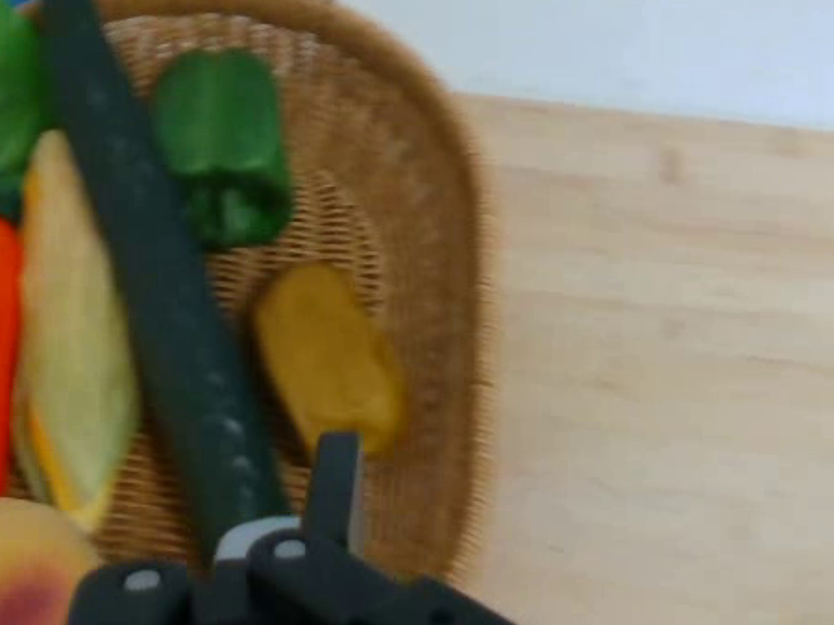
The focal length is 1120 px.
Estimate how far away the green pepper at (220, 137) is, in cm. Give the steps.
Physical size ≈ 9.0 cm
Edge pixels: (209, 52), (235, 244)
Apparent size = √((235 - 209)² + (244 - 52)²) = 194 px
Depth = focal length · physical size / apparent size = 1120 · 9.0 / 194 = 52.0 cm
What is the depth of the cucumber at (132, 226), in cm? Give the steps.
Physical size ≈ 3.5 cm
Edge pixels: (103, 237), (184, 209)
Apparent size = √((184 - 103)² + (237 - 209)²) = 86 px
Depth = focal length · physical size / apparent size = 1120 · 3.5 / 86 = 45.6 cm
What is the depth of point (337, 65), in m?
0.55
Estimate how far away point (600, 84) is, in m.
0.63
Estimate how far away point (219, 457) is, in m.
0.44
